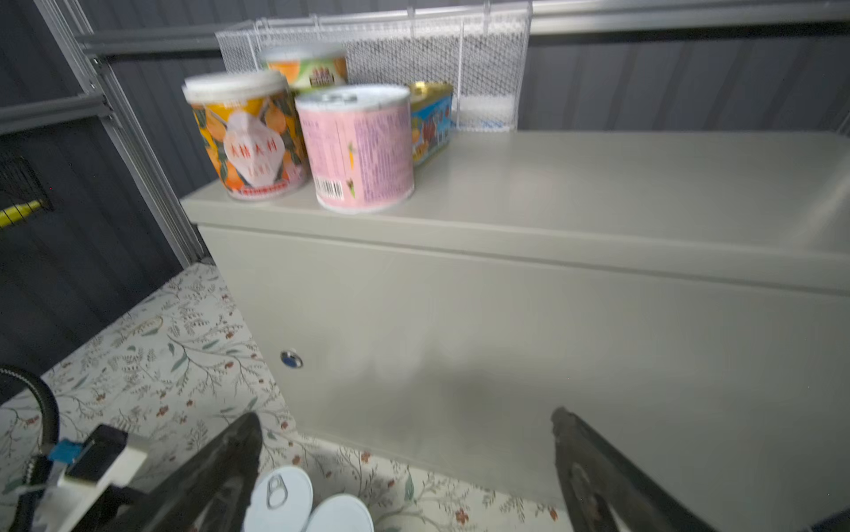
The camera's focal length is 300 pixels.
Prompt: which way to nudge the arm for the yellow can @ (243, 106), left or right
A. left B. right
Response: A. left

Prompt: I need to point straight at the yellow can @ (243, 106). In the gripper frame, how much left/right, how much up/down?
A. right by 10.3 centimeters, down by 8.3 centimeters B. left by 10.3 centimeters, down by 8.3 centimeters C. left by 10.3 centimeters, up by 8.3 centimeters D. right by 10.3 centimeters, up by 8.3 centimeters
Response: C. left by 10.3 centimeters, up by 8.3 centimeters

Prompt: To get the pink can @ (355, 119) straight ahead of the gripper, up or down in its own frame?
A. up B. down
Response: A. up

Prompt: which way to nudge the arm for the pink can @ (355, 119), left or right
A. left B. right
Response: A. left

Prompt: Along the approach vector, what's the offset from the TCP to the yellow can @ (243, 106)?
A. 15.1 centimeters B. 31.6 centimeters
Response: A. 15.1 centimeters

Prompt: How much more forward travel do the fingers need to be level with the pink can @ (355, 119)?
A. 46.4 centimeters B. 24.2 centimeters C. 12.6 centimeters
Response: C. 12.6 centimeters

